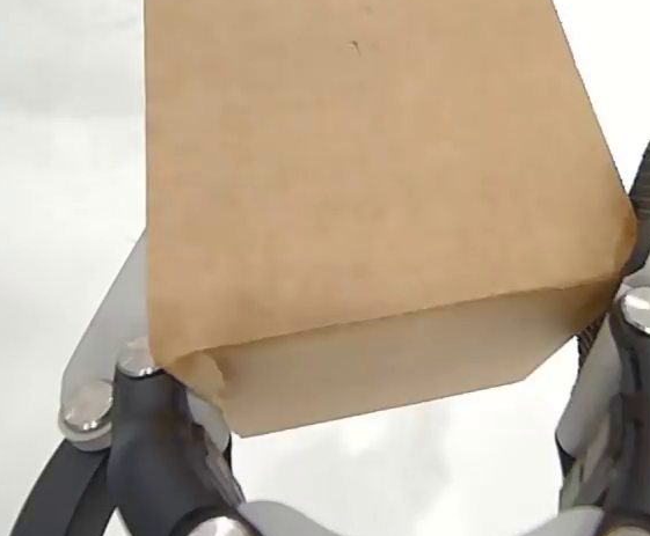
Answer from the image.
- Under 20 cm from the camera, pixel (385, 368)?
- Yes
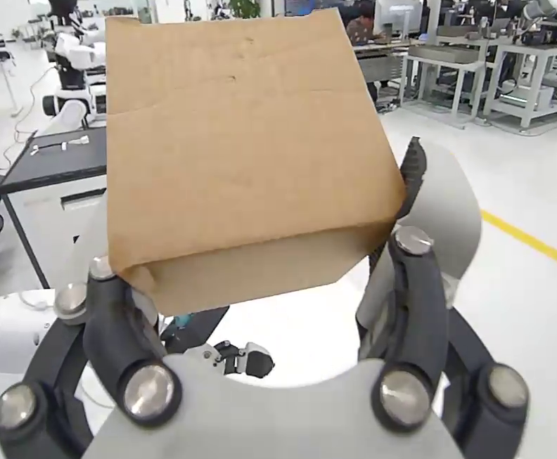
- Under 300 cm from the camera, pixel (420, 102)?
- No
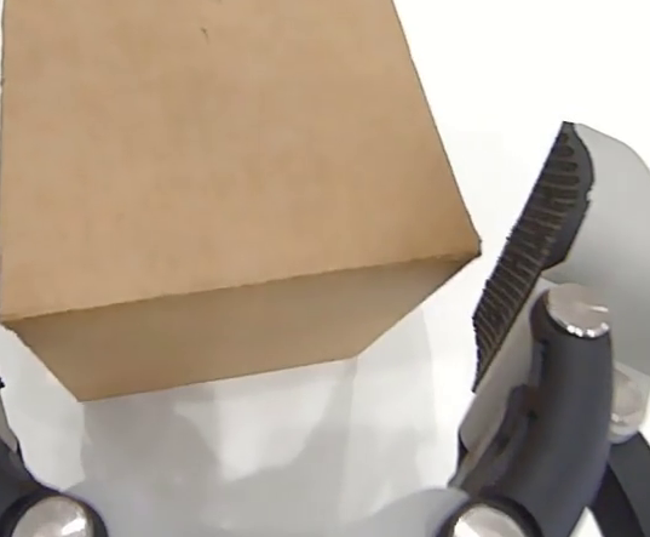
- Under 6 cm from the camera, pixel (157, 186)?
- No
